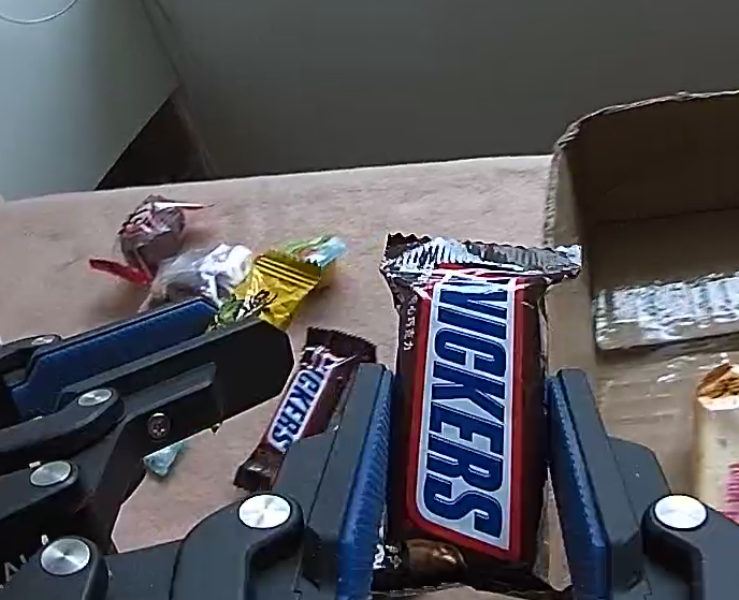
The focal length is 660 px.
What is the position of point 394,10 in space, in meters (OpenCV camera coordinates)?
(0.025, -0.352, 0.754)

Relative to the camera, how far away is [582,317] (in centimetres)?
24.6

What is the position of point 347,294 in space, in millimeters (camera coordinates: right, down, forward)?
(-11, -3, 337)

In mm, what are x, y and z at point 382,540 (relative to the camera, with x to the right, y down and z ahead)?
(1, 39, 103)

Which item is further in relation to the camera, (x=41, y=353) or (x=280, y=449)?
(x=280, y=449)

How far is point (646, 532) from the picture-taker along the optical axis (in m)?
0.076

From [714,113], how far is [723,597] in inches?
9.78

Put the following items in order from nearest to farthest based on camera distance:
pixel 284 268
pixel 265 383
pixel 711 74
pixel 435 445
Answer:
pixel 435 445, pixel 265 383, pixel 284 268, pixel 711 74

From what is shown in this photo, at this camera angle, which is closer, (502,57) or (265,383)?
(265,383)

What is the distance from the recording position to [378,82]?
844mm

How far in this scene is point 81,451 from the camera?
10.6 cm

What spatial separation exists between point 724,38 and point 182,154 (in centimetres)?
80.7

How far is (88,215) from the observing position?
1.584 feet

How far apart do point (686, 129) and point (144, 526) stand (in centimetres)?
30.2

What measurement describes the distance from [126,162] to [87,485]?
3.054 feet

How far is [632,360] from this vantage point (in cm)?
25.0

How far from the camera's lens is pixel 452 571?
0.322ft

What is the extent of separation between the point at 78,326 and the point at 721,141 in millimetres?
377

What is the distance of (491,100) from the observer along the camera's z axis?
2.686 feet

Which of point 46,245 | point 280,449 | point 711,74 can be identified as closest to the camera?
point 280,449

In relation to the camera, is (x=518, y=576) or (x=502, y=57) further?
(x=502, y=57)

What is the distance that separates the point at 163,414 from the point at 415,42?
2.457 feet

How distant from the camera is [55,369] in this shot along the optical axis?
0.485 feet
